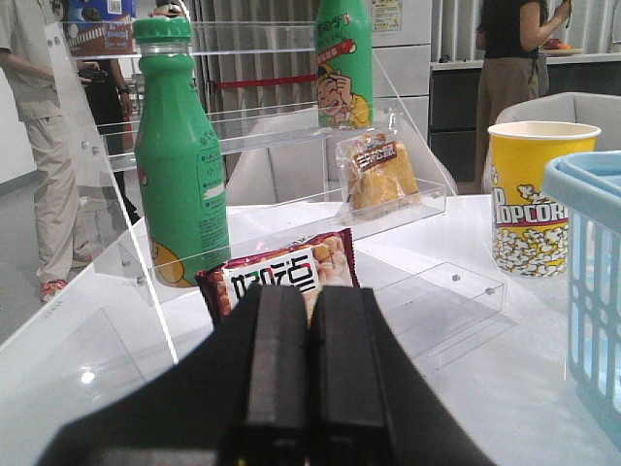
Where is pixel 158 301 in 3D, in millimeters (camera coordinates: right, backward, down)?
(-117, -365, 69)

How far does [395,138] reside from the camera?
51.8 centimetres

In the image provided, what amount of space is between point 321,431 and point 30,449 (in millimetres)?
389

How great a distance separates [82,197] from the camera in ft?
1.545

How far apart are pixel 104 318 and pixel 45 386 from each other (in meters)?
0.121

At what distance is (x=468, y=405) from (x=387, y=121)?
31.6 centimetres

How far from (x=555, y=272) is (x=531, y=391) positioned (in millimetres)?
233

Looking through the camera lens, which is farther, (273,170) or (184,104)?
(273,170)

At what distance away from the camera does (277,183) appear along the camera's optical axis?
45.34 inches

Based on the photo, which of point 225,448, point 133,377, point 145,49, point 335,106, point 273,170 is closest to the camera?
point 225,448

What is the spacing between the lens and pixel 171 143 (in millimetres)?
352

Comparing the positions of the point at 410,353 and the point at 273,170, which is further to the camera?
the point at 273,170

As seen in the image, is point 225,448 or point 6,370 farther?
point 6,370

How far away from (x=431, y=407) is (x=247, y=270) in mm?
292

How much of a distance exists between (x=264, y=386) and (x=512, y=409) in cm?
36.3

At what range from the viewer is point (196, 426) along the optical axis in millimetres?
65

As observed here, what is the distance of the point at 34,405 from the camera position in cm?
40.9

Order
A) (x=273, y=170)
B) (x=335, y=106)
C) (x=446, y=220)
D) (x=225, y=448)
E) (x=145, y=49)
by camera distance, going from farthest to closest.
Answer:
1. (x=273, y=170)
2. (x=446, y=220)
3. (x=335, y=106)
4. (x=145, y=49)
5. (x=225, y=448)

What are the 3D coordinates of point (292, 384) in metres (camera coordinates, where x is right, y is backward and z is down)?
(-0.003, -0.079, 0.029)

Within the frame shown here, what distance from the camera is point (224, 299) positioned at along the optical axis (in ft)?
1.143

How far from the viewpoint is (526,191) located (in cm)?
55.0

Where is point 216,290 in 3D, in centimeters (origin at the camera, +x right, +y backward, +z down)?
(-6.9, -34.8, 5.8)

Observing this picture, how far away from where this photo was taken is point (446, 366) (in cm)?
43.0
